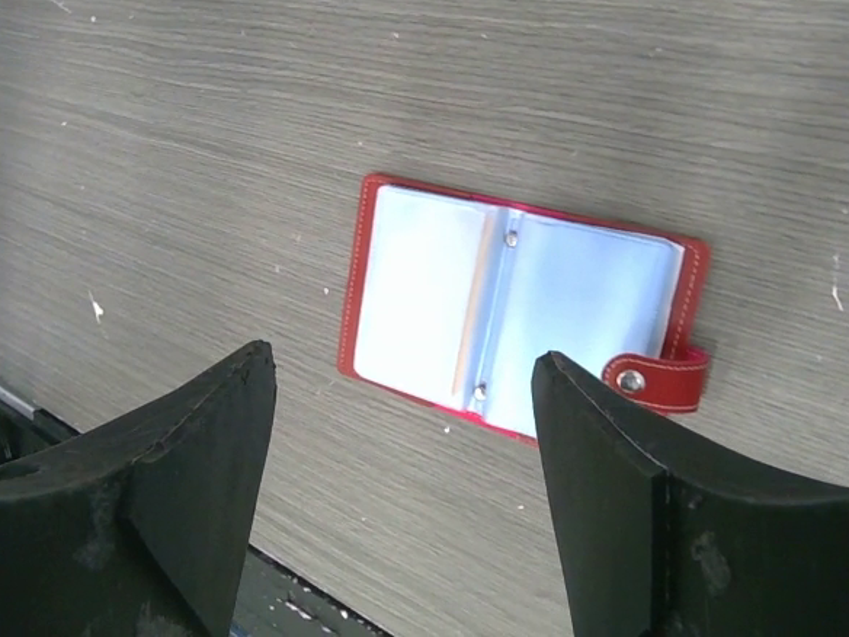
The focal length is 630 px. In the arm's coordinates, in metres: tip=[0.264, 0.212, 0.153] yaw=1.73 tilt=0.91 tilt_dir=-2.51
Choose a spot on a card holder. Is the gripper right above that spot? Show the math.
Card holder: pixel (495, 281)
Spot straight below the gripper: (564, 305)
Offset right in the image ≈ -0.032 m
Offset up in the image ≈ 0.008 m
Image right, in the arm's axes = (cos(yaw), sin(yaw)) = (cos(1.73), sin(1.73)) = (-0.159, 0.987)
Image up, in the arm's axes = (-sin(yaw), cos(yaw)) = (-0.987, -0.159)
Move = offset right * image right + offset up * image up = -0.032 * (-0.159, 0.987) + 0.008 * (-0.987, -0.159) = (-0.003, -0.033) m
New position = tip + move = (0.264, 0.212) + (-0.003, -0.033) = (0.261, 0.179) m
Length of the move = sqrt((-0.003)^2 + (-0.033)^2) = 0.033 m
Lined up (within 0.02 m)? 0.033 >= 0.02, so no
